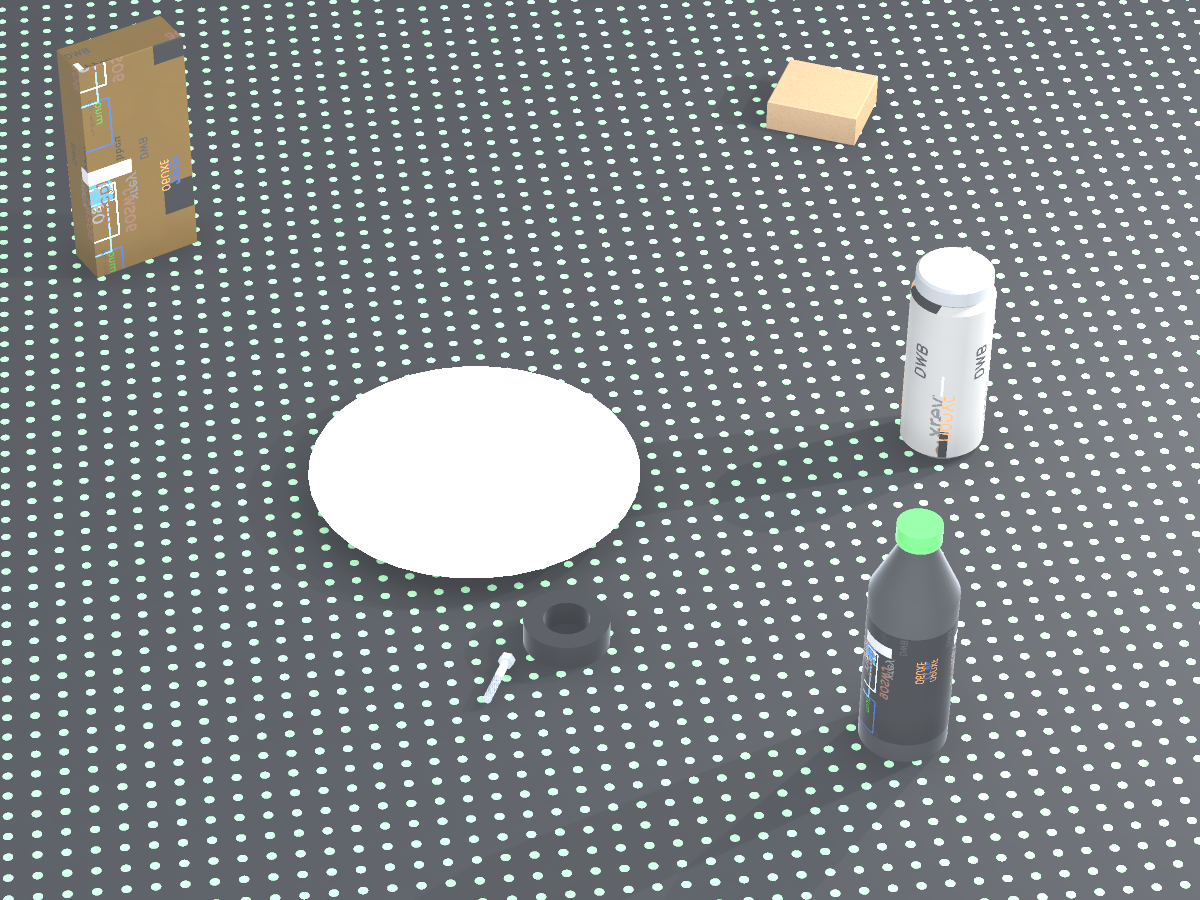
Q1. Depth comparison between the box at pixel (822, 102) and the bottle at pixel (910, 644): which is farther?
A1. the box

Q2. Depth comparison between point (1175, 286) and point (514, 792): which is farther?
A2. point (1175, 286)

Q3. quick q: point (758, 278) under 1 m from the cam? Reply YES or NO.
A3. NO

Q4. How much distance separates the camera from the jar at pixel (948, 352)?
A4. 2.63 m

